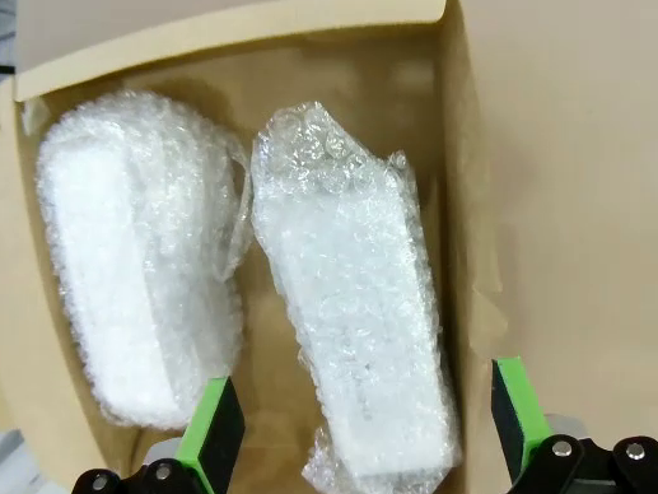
closest between the spot at (73,334) and the spot at (278,145)	the spot at (278,145)
additional distance the spot at (610,413) beyond the spot at (124,239)	78 mm
Euclidean the spot at (129,133)–the spot at (292,460)	203 mm
the spot at (610,413) to the spot at (329,99) straight line	262 mm
the spot at (129,133) or the spot at (292,460) farther away	the spot at (292,460)
the spot at (329,99) camera distance	227 mm
the spot at (278,145) to the spot at (124,239) dist	73 mm
